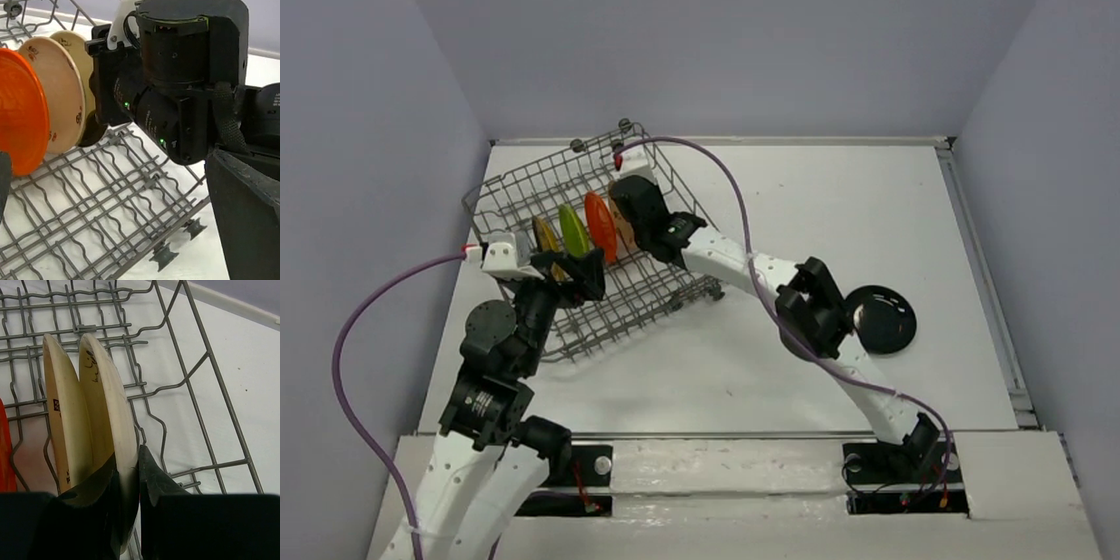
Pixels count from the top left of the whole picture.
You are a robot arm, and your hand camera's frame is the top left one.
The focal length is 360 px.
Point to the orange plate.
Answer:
(15, 113)

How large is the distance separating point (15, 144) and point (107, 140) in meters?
0.15

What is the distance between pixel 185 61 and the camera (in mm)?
223

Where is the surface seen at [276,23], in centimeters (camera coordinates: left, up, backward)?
(-31.7, 27.3, -82.5)

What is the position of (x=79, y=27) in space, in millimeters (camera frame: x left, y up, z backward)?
(118, 217, -668)

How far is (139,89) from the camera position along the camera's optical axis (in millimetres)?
286

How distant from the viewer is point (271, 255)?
0.299 feet

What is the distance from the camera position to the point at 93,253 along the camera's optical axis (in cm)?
42.6

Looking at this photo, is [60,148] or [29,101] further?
[60,148]

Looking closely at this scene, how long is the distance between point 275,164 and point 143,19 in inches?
4.75

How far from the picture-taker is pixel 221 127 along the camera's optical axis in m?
0.23

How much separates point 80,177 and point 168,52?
296 mm

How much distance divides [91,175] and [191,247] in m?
0.17

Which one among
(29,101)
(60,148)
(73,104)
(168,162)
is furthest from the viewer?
(168,162)

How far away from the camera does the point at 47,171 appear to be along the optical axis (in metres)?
0.47

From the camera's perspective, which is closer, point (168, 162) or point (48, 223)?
point (48, 223)

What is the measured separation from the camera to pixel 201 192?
21.42 inches

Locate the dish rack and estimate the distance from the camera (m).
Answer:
(93,208), 0.456 m

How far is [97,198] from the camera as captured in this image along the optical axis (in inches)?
18.57
